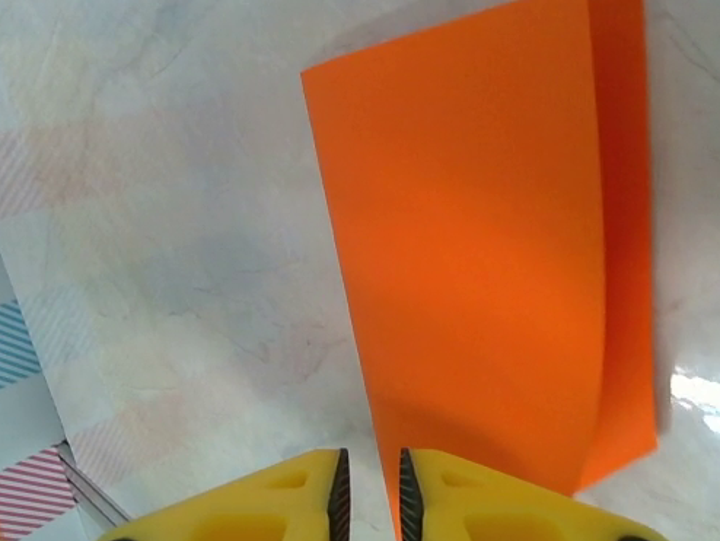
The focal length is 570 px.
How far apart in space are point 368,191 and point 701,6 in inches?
3.78

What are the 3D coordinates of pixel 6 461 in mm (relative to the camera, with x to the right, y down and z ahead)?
(-385, 208, 625)

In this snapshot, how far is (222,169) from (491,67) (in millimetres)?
129

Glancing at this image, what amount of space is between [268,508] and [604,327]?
92 mm

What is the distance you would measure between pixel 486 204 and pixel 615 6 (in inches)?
2.05

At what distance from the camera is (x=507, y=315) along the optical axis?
0.149 m

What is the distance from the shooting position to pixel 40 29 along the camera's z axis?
0.309 m

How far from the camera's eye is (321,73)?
6.61 inches

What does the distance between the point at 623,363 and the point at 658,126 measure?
54mm

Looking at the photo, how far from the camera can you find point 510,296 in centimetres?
14.7

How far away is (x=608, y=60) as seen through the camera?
0.113 metres

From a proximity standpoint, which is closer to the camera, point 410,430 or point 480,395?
point 480,395

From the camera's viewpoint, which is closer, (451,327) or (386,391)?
(451,327)

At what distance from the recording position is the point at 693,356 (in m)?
0.122

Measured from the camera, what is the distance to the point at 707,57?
102mm

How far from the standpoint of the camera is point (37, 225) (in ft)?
1.407

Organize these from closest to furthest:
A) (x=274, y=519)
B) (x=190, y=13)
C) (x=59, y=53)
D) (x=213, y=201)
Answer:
(x=274, y=519) < (x=190, y=13) < (x=213, y=201) < (x=59, y=53)

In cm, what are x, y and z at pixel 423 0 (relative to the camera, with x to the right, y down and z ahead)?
(1.6, -6.6, 13.9)

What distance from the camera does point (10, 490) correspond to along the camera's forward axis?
632 mm

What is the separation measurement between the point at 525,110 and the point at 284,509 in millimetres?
99

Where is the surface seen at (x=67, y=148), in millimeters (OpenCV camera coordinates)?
(-172, -72, 335)

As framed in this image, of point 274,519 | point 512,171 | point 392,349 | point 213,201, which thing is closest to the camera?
point 274,519

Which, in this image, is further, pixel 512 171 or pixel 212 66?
pixel 212 66
